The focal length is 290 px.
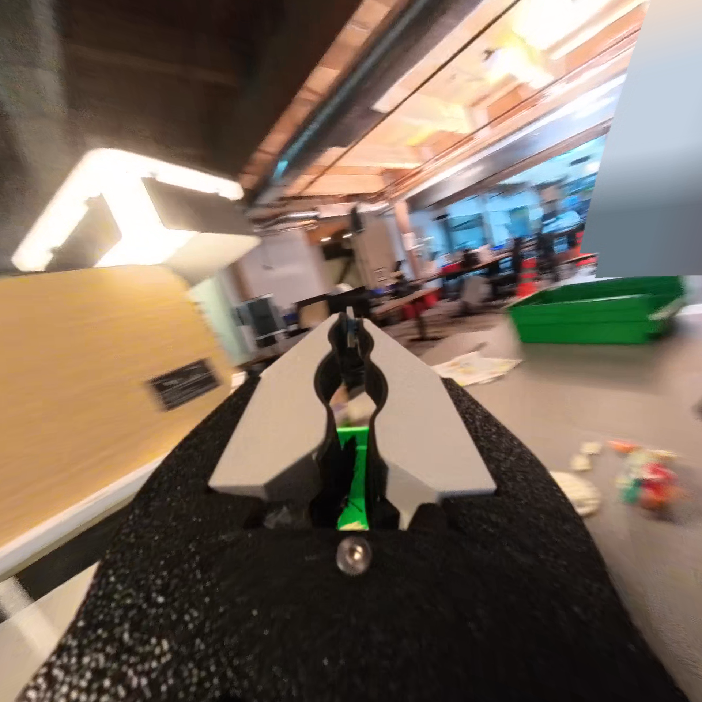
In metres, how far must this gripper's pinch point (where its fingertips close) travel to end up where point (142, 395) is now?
0.28

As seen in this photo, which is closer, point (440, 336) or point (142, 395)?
point (142, 395)

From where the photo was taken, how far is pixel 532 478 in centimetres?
6.6

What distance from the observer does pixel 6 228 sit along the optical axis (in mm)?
3417

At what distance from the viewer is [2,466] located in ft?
0.76

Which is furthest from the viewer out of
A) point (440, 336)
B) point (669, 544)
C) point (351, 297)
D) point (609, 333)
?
point (440, 336)

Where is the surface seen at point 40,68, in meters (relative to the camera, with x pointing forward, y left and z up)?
(1.828, 1.926, 1.753)

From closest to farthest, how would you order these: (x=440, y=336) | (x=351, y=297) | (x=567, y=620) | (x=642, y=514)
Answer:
(x=567, y=620), (x=642, y=514), (x=351, y=297), (x=440, y=336)

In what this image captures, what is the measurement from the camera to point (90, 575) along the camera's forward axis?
0.42 meters

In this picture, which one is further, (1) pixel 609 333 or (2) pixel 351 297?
(2) pixel 351 297

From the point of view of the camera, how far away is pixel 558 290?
84.6 centimetres

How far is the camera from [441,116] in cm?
476.8

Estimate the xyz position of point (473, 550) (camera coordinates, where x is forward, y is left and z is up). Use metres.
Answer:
(0.050, -0.021, -0.034)

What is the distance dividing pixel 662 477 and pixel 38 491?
545 mm

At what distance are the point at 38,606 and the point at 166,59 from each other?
352.6 centimetres

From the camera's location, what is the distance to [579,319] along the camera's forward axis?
65.0cm

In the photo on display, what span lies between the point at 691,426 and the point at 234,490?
20.57 inches

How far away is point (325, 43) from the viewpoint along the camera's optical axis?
2.36 m

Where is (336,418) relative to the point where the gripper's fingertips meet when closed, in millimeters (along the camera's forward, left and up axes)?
(411, 27, -144)

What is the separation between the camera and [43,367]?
0.27m

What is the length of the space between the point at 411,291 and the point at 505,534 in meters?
4.06

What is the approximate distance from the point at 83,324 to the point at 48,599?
39.4cm

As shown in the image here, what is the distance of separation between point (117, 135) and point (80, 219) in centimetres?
411.3

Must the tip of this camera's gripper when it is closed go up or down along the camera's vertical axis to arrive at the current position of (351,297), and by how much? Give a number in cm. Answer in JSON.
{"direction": "up", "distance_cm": 42.1}

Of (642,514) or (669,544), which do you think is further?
(642,514)

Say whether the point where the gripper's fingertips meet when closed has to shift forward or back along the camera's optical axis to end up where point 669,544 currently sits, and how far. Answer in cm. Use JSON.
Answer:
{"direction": "forward", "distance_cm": 9.0}

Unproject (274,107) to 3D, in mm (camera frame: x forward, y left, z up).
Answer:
(2922, 760, 2414)
